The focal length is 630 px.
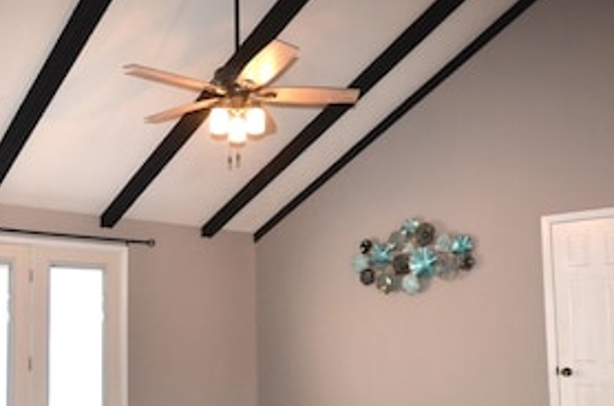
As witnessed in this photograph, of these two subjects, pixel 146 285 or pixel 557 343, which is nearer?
pixel 557 343

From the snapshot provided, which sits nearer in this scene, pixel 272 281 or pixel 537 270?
pixel 537 270

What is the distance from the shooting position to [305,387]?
22.0 feet

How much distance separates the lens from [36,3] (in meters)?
3.77

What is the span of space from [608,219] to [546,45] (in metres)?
1.50

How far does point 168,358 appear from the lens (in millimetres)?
6383

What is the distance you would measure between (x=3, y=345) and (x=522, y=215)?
454 centimetres

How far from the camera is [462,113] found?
19.3ft

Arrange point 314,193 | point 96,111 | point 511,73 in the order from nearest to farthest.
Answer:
1. point 96,111
2. point 511,73
3. point 314,193

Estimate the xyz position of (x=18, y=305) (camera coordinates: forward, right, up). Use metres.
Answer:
(5.30, -2.58, -0.92)

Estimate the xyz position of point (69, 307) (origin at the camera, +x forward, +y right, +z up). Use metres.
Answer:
(5.69, -2.26, -1.00)

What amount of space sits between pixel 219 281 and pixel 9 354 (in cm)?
250

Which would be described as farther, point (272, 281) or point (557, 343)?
point (272, 281)

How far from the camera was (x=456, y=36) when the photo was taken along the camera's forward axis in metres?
5.61

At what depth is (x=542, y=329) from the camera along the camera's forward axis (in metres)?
5.23

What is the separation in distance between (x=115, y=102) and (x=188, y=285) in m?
2.58

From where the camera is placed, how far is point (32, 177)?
5159mm

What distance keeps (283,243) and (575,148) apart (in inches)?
124

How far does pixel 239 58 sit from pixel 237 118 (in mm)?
993

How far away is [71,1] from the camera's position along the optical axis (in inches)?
151

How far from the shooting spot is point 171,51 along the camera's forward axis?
4.53 meters

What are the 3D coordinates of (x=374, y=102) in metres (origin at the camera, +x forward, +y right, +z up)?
(5.91, 0.57, 0.88)

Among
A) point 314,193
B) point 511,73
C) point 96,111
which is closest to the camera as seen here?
point 96,111
